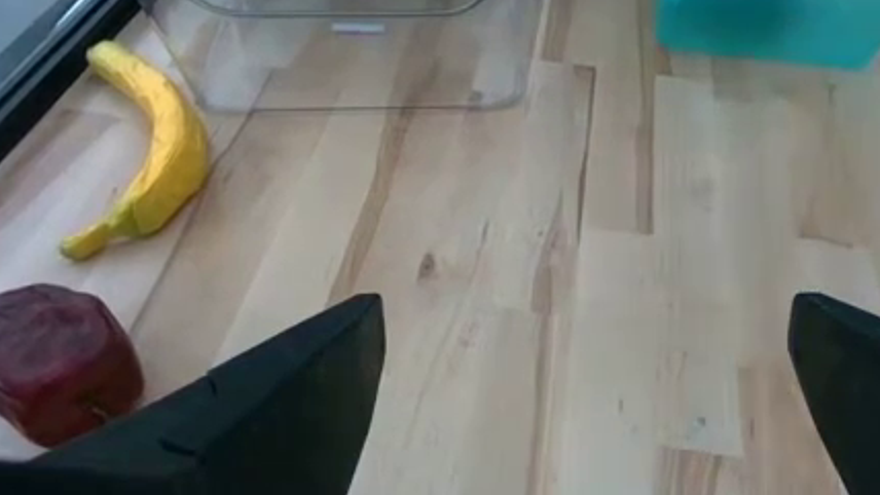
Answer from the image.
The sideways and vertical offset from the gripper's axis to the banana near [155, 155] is 22.6 centimeters to the left and 4.9 centimeters down.
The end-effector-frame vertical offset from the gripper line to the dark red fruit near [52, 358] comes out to 10.0 centimeters down.
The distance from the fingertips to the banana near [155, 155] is 35.4 centimeters.
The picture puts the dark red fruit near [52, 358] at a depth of 27.4 centimeters.
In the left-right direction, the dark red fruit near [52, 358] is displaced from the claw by 20.9 centimeters to the left.
